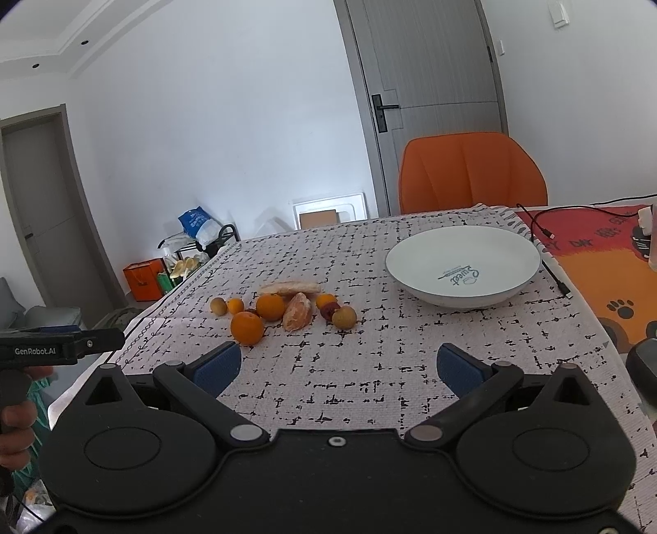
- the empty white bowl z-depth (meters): 0.405
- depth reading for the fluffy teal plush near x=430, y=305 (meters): Not visible.
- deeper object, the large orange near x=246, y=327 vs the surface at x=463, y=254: surface at x=463, y=254
